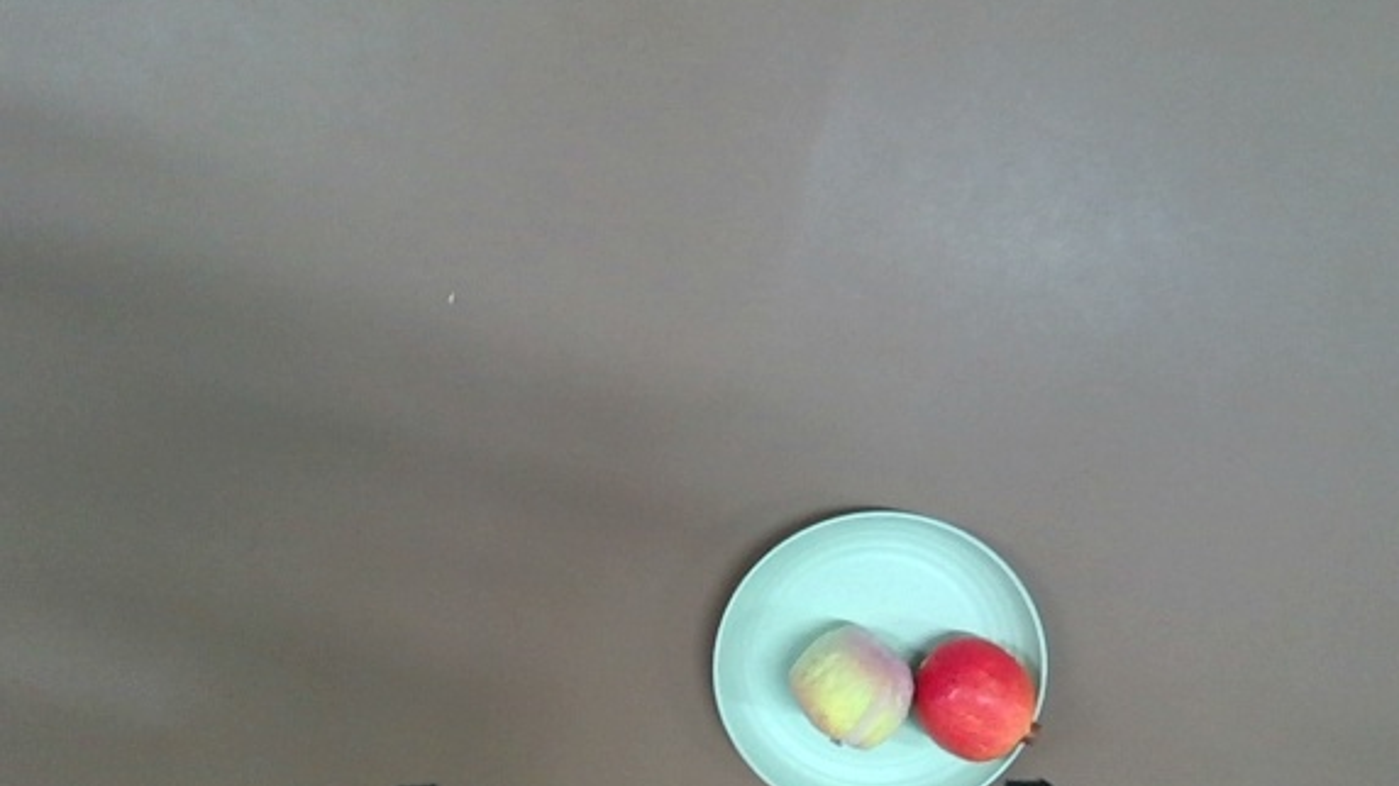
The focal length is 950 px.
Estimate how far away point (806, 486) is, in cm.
64.0
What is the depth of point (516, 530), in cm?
65.4
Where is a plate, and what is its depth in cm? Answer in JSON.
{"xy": [904, 574], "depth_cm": 64.4}
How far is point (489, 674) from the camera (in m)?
0.675
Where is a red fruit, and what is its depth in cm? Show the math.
Pixel: (972, 696)
Edges: (930, 654), (1019, 743)
Span in pixels = √((1019 - 930)² + (743 - 654)²) = 126 px
Real span ≈ 7.8 cm
Distance from the camera = focal length × real span / span in pixels = 950 × 7.8 / 126 = 58.8 cm
